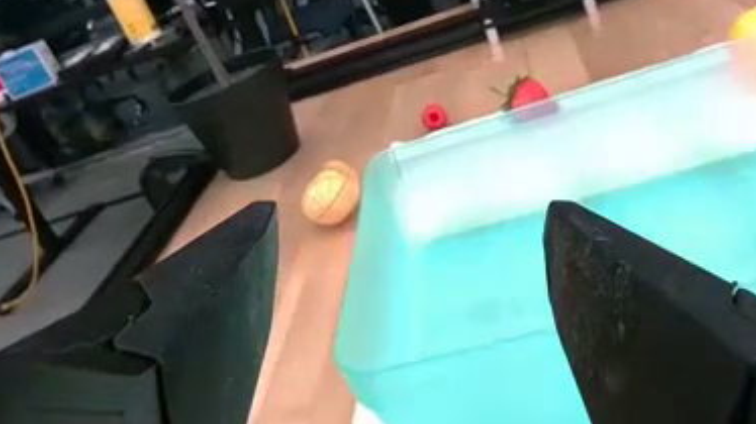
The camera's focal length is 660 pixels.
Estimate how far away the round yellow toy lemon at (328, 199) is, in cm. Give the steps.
Physical size: about 5.1 cm
Edge pixels: (317, 223), (347, 164)
Size in the image = sqrt((347 - 317)^2 + (223 - 164)^2) = 66 px
Distance = focal length * physical size / size in the image = 660 * 5.1 / 66 = 51.0 cm
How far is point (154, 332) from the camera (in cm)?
6.4
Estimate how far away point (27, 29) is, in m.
3.627
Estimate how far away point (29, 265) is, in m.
2.774
